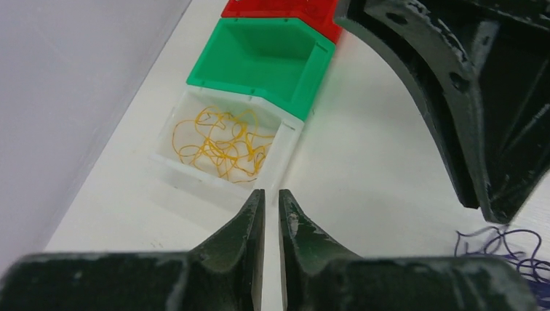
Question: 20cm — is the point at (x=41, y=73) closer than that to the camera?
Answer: No

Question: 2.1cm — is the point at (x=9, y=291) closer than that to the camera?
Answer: No

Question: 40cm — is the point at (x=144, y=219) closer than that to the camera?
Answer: No

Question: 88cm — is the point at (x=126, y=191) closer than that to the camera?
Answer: Yes

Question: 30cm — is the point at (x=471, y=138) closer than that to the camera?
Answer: Yes

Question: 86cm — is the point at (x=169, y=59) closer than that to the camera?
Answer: Yes

